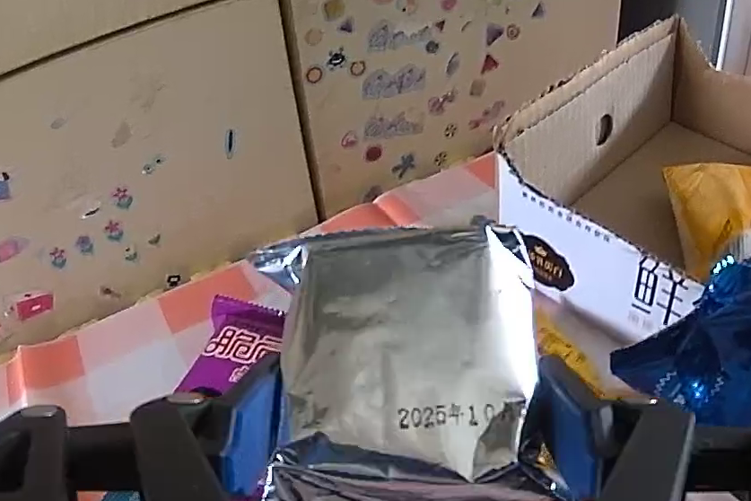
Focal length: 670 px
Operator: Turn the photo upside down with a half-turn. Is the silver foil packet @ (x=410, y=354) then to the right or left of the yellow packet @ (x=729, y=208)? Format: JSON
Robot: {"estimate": "right"}
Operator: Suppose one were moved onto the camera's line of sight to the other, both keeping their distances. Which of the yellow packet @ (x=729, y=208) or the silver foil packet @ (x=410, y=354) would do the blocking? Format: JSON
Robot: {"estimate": "the silver foil packet"}
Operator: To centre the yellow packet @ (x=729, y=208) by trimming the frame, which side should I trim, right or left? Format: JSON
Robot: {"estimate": "left"}
